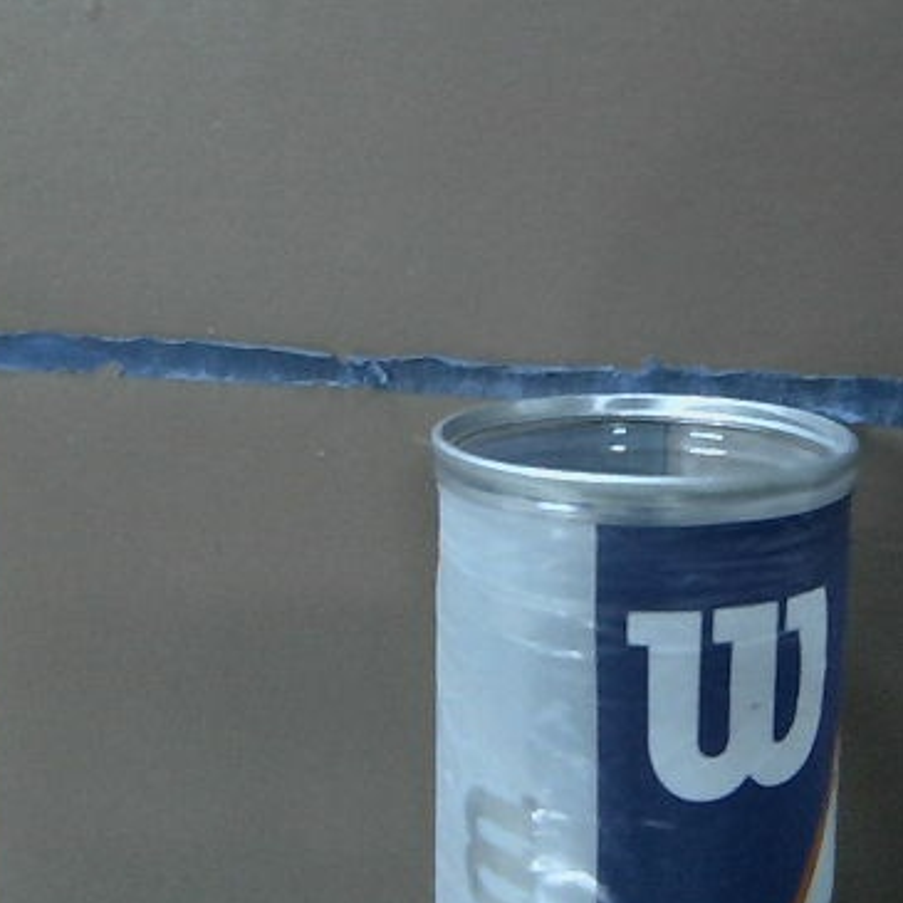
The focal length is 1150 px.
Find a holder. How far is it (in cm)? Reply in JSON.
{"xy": [641, 666], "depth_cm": 17.6}
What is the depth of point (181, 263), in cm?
26.7
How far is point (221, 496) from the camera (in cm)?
27.1
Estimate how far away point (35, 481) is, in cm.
28.2
